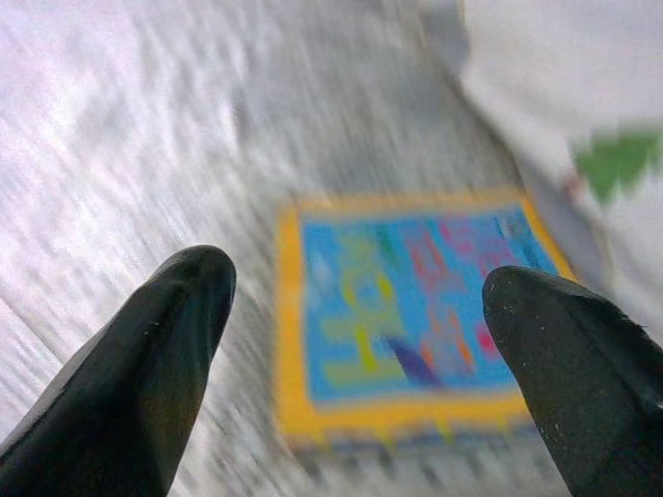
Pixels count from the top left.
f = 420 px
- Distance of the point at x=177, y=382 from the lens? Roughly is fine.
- The point at x=177, y=382 appears at a camera distance of 7 cm.
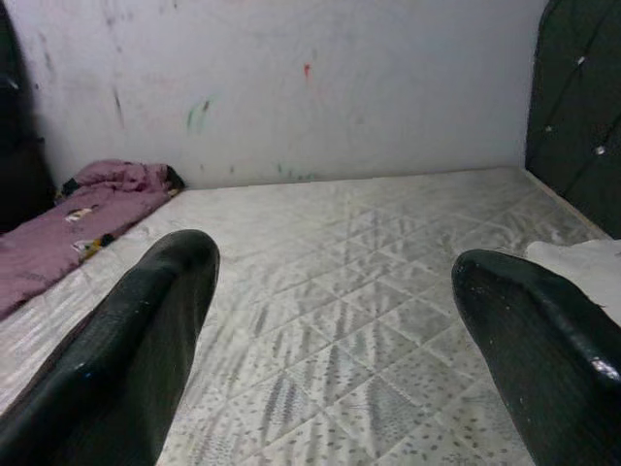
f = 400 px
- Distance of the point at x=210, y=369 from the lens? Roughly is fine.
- The point at x=210, y=369 appears at a camera distance of 62 cm.
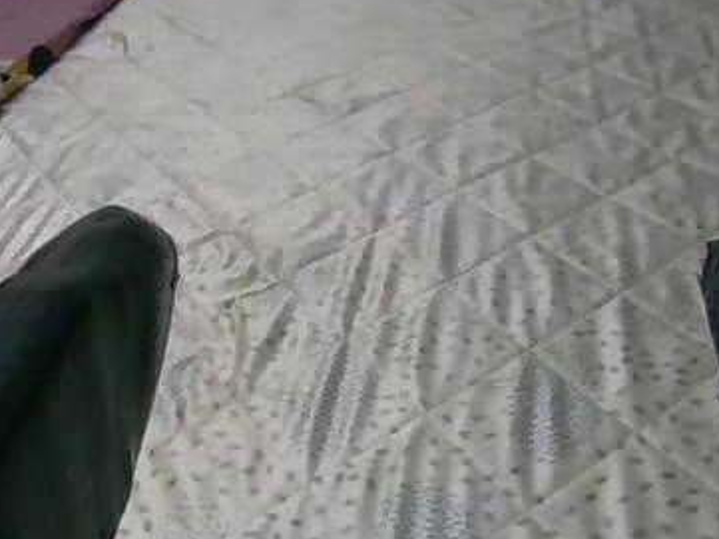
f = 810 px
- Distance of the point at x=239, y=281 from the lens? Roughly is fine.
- The point at x=239, y=281 appears at a camera distance of 69 cm.
